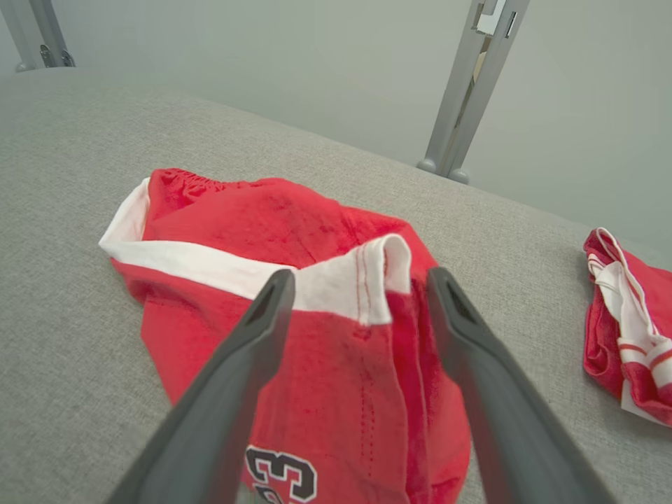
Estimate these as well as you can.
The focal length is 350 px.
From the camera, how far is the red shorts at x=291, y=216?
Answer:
Depth: 17.3 centimeters.
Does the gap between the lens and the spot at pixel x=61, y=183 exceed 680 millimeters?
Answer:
No.
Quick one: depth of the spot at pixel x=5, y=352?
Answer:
The camera is 19.3 centimeters from the spot at pixel x=5, y=352.
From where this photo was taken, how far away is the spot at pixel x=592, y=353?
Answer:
The camera is 22.8 centimeters from the spot at pixel x=592, y=353.
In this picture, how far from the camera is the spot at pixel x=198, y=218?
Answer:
Looks like 19.8 centimeters.
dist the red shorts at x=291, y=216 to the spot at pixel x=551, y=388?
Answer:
It comes to 19.0 centimeters.
